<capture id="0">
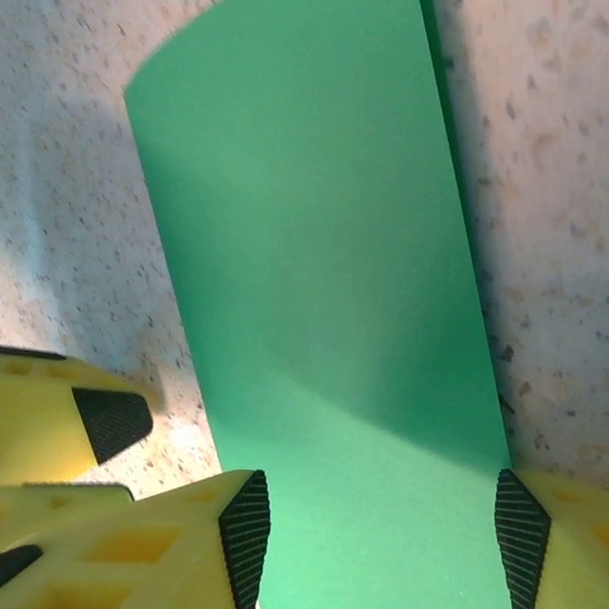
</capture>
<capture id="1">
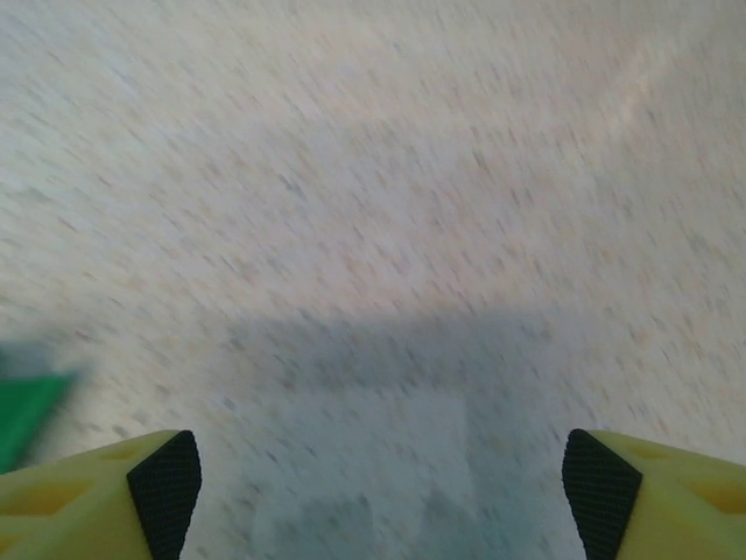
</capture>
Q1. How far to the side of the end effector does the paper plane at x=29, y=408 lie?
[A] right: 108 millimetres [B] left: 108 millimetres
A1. [B] left: 108 millimetres

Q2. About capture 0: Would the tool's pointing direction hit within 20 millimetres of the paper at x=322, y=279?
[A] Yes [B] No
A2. [B] No

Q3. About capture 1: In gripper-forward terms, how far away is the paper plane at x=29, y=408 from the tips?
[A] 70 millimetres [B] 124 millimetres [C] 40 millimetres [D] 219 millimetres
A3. [C] 40 millimetres

